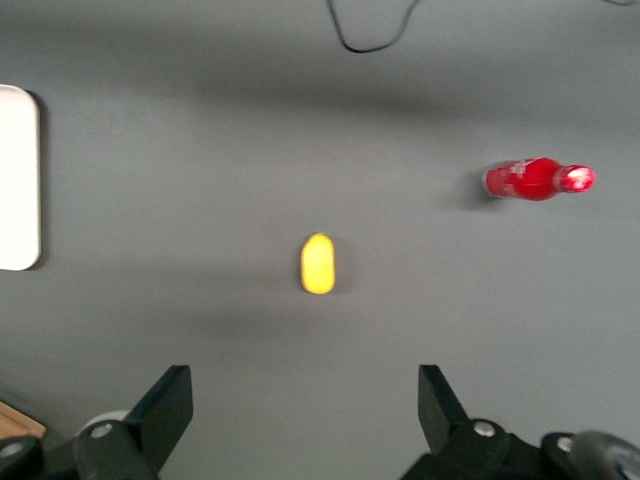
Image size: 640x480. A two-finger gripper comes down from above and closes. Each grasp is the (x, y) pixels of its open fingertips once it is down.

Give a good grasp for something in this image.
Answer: [[296, 261], [340, 261]]

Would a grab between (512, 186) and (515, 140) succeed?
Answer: No

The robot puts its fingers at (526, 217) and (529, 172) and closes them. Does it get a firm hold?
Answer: No

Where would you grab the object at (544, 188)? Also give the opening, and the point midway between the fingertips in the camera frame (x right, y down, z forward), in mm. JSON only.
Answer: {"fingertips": [[555, 202], [558, 157]], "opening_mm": 48, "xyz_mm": [249, -65, 410]}

